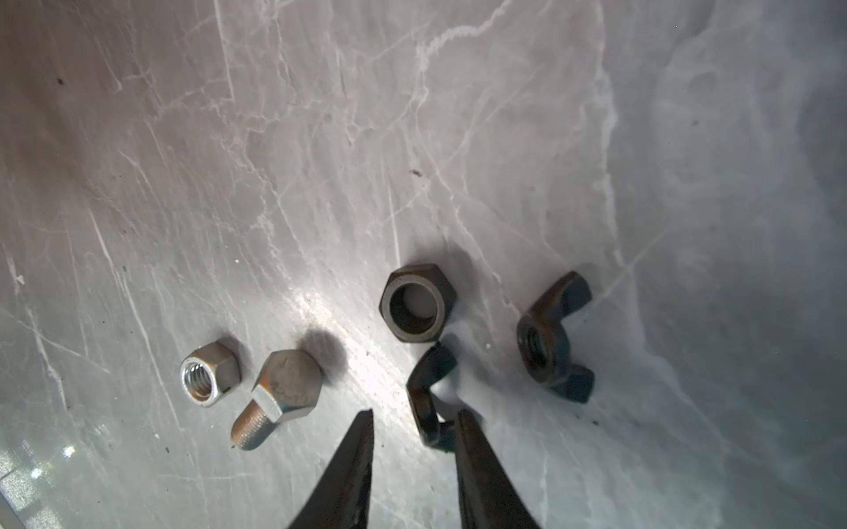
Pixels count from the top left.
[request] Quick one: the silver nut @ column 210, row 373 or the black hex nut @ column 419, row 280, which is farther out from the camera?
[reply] The silver nut.
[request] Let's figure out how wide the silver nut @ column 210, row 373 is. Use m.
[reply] Approximately 0.027 metres.
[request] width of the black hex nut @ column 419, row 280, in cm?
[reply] Approximately 2.3 centimetres.
